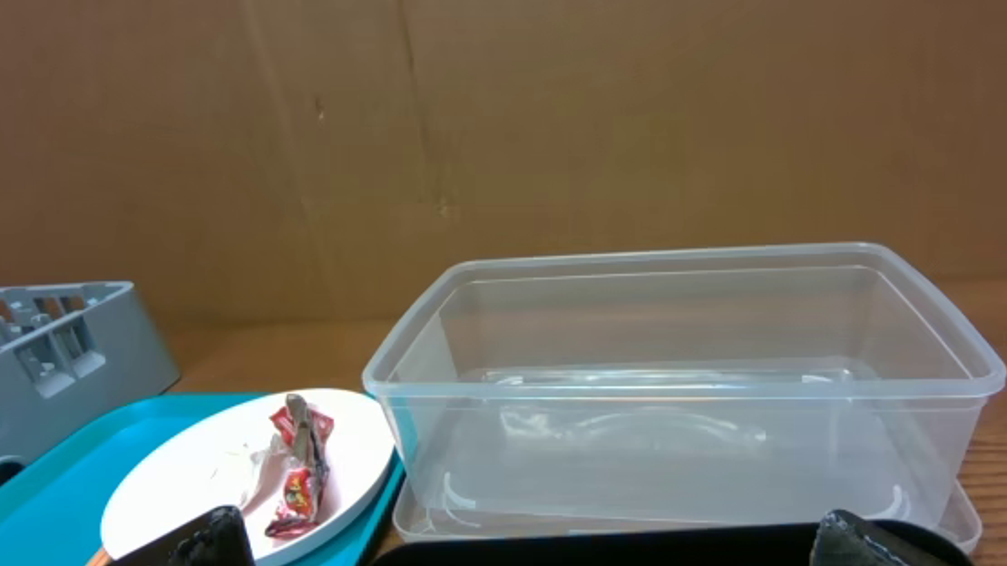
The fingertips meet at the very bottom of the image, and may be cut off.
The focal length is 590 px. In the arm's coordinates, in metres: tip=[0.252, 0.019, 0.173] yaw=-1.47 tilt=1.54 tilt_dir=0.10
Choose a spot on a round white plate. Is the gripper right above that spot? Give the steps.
Round white plate: at (164, 496)
Spot straight below the gripper: below the image
Gap right in the image ≈ -0.271 m
Gap up in the image ≈ 0.233 m
Image right, in the arm's axes = (cos(yaw), sin(yaw)) = (cos(-1.47), sin(-1.47)) = (0.101, -0.995)
Image up, in the arm's axes = (-sin(yaw), cos(yaw)) = (0.995, 0.101)
Move = gap right * image right + gap up * image up = -0.271 * (0.101, -0.995) + 0.233 * (0.995, 0.101) = (0.204, 0.293) m
Goal = tip + move = (0.252, 0.019) + (0.204, 0.293) = (0.456, 0.312) m
Distance to move = sqrt(0.204^2 + 0.293^2) = 0.357 m
Lined up (within 0.02 m)? 0.357 >= 0.02, so no
